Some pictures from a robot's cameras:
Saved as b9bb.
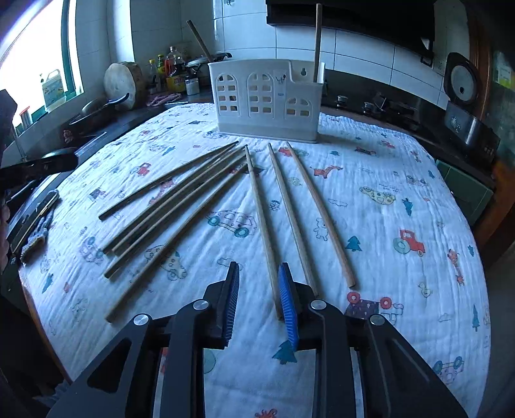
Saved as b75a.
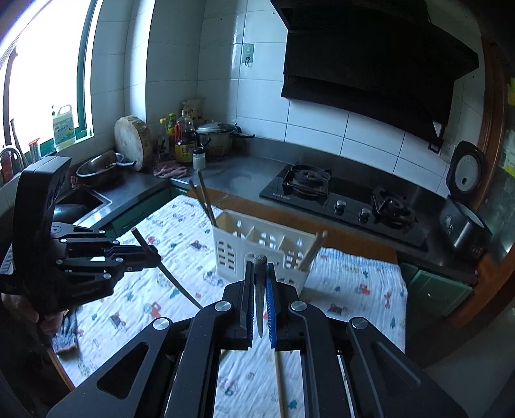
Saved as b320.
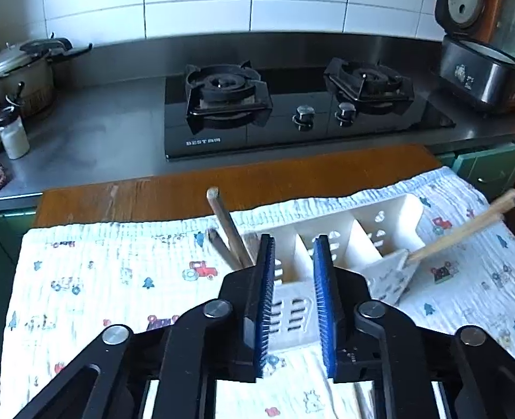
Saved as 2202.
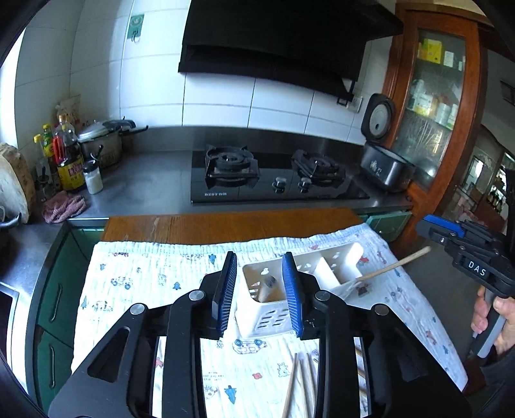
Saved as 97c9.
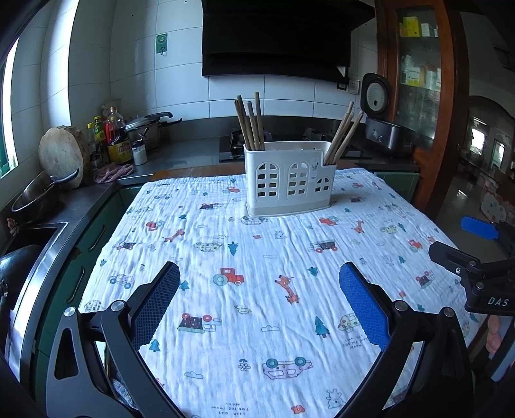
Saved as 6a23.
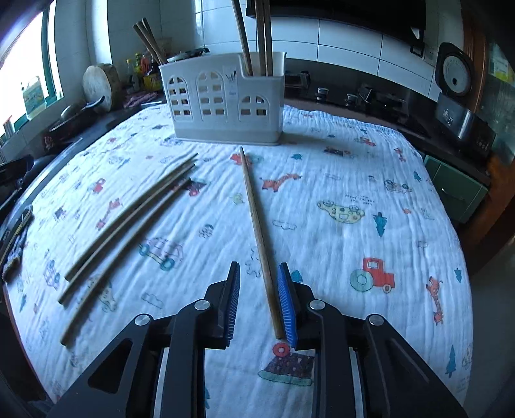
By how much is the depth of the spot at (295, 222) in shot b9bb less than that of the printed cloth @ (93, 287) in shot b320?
20.5 cm.
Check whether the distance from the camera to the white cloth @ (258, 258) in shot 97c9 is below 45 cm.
Yes.
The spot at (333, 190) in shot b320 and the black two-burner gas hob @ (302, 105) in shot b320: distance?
27.8 cm.
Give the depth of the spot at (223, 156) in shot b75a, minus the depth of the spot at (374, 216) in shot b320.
78.9 cm.
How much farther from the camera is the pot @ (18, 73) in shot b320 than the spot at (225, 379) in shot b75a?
38.2 cm.
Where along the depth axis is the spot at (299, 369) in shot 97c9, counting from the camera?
16.4 cm.
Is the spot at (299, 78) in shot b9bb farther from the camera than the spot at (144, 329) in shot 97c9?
Yes.
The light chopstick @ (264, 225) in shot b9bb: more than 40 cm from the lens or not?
No.
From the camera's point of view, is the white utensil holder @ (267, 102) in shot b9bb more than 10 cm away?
Yes.
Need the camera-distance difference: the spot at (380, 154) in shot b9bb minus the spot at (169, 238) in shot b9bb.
12.7 cm.
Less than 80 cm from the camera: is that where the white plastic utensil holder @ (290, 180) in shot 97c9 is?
Yes.
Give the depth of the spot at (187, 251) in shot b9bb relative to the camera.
16.7 cm.
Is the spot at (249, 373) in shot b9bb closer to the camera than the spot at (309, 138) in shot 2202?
Yes.
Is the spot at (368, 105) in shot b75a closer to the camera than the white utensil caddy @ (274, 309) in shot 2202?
No.
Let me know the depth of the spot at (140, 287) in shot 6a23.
13.8 cm.
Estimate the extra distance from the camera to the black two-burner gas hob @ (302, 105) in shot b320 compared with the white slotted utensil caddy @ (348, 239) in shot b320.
40.4 cm.
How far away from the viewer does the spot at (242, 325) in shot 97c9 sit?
21.6 cm.
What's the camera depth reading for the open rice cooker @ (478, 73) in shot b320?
76.5 cm.
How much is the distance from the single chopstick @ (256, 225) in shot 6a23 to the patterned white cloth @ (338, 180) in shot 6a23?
12.4 cm.
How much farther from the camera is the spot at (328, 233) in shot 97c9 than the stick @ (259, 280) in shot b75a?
25.7 cm.
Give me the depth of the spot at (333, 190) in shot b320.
54.6 cm.
